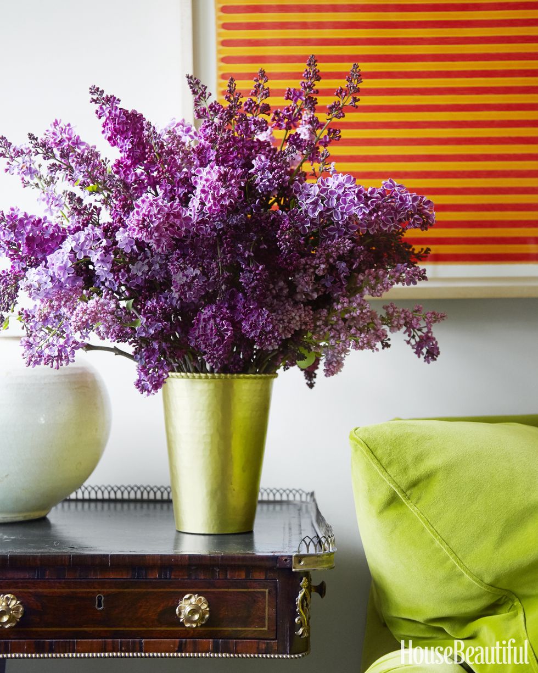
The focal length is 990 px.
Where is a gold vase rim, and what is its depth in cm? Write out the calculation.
Location: (220, 376)
Edge pixels: (168, 374), (275, 377)
Span in pixels = √((275 − 168)² + (377 − 374)²) = 107 px
Actual span ≈ 16.9 cm
Distance = focal length × actual span / span in pixels = 990 × 16.9 / 107 = 156.4 cm
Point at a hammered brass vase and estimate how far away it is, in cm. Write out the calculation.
Location: (215, 449)
Edge pixels: (212, 534), (219, 374)
Span in pixels = √((219 − 212)² + (534 − 374)²) = 160 px
Actual span ≈ 25.2 cm
Distance = focal length × actual span / span in pixels = 990 × 25.2 / 160 = 155.9 cm
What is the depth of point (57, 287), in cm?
143.2
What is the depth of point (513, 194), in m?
1.928
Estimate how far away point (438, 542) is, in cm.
143.0
